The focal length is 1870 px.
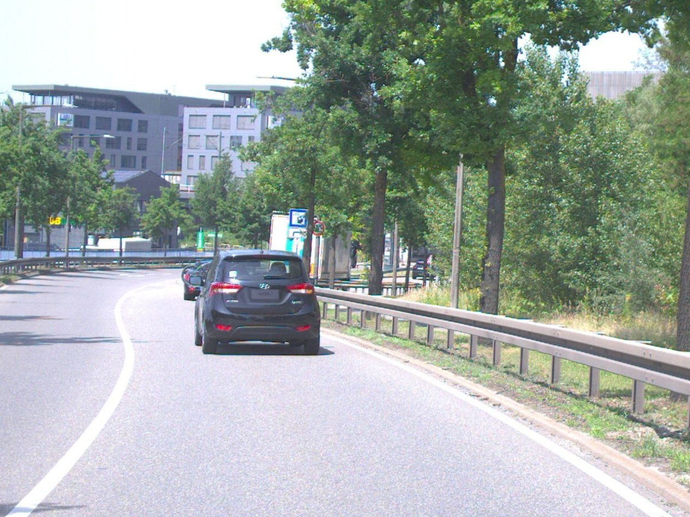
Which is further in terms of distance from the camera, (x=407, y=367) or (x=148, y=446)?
(x=407, y=367)

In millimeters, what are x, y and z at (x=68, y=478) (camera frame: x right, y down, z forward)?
(-1842, 1460, 12526)

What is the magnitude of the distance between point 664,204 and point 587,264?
237 centimetres

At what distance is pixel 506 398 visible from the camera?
1906 cm

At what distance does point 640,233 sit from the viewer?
42.8m

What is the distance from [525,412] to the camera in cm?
1763

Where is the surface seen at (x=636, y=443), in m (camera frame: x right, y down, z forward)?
(2.22, 1.40, 14.15)

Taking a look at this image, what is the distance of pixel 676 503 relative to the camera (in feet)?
37.1

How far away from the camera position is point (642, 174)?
45.8 meters

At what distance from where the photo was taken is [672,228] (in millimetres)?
44461

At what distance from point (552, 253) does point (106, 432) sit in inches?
1293

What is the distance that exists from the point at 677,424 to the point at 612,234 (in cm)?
3023

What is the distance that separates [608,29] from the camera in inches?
1125

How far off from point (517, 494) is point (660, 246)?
3180 centimetres

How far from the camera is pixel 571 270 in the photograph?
47.4 meters

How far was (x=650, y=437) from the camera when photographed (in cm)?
1450

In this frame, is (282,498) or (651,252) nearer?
(282,498)

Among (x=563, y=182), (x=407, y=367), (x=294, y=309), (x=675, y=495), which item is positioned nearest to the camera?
(x=675, y=495)

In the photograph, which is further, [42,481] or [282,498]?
[42,481]

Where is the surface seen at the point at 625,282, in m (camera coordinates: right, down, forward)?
(6.54, 0.55, 43.26)

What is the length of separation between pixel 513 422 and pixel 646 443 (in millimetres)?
2755

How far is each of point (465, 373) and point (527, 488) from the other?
11077 mm

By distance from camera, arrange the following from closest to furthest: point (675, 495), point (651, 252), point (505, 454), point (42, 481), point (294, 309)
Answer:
point (675, 495), point (42, 481), point (505, 454), point (294, 309), point (651, 252)
